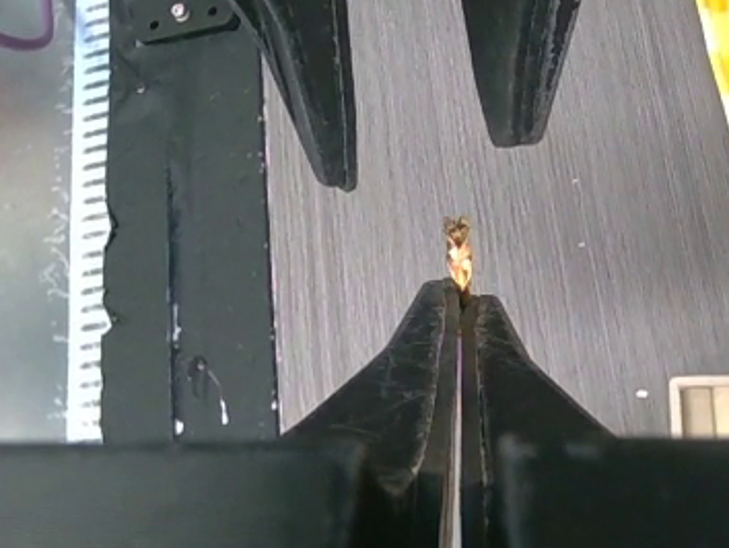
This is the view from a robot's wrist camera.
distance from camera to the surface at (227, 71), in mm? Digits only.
496

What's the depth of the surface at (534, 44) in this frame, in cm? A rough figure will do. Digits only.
14

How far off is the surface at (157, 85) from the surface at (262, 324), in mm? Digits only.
169

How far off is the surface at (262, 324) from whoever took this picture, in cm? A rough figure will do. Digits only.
46

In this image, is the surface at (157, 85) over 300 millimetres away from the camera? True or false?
true

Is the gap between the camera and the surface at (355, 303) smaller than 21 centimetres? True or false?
false

